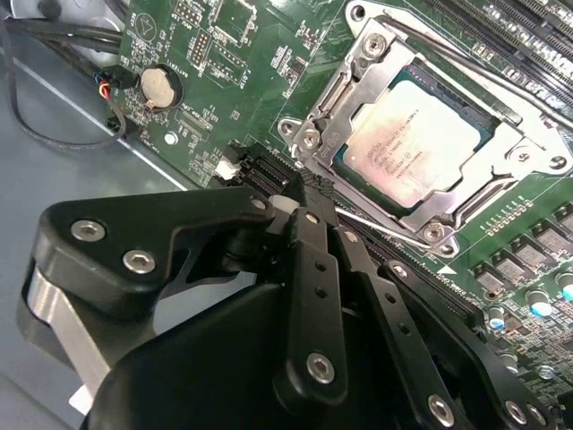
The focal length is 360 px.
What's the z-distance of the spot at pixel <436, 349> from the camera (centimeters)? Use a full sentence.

The estimated depth of the spot at pixel <436, 349> from the camera is 9.8 cm.

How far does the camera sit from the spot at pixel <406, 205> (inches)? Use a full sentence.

Along the camera's viewing axis, the spot at pixel <406, 205> is 6.1 in out.

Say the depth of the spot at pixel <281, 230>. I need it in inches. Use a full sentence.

Measured from the camera, the spot at pixel <281, 230> is 4.5 in away.

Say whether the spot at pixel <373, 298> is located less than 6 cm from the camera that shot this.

No.

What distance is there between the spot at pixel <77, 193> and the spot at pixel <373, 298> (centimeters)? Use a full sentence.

The actual distance between the spot at pixel <77, 193> and the spot at pixel <373, 298> is close to 14.5 cm.

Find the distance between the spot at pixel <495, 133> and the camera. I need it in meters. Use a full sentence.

In camera coordinates, the spot at pixel <495, 133> has a depth of 0.130 m.

